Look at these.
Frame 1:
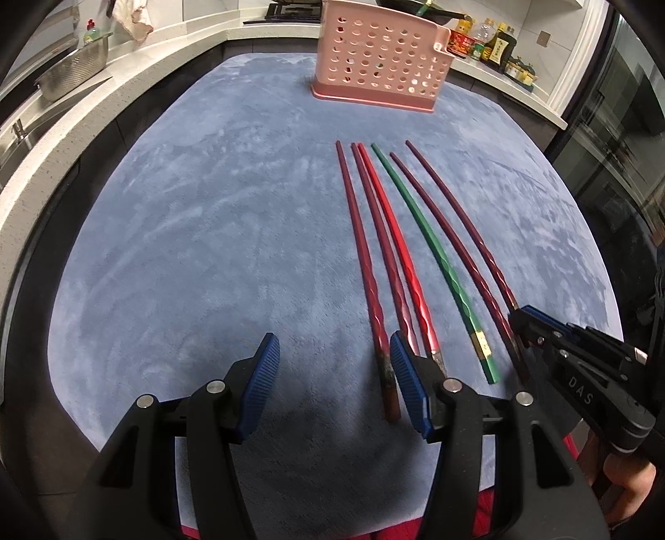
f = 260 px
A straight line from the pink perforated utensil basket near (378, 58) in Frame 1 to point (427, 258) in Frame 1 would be 26.1 cm long.
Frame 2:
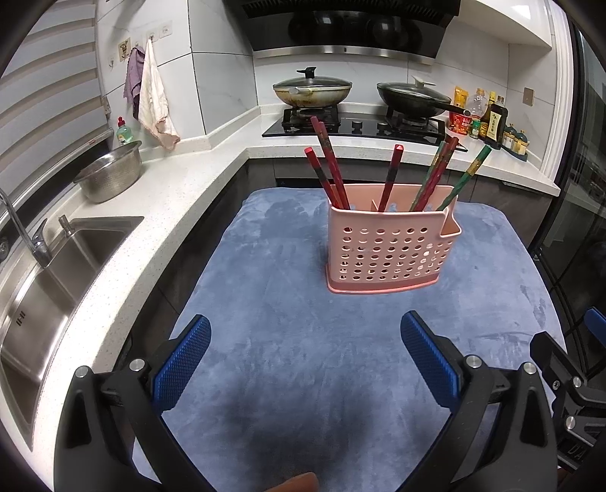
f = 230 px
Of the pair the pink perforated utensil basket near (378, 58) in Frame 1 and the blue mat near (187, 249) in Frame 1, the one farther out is the pink perforated utensil basket.
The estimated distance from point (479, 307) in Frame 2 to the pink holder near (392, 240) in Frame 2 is 20.8 cm.
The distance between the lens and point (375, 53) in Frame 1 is 22.8 cm.
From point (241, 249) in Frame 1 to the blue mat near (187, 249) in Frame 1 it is 4.1 cm.
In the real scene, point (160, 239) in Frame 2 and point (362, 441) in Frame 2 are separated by 42.8 cm, point to point.
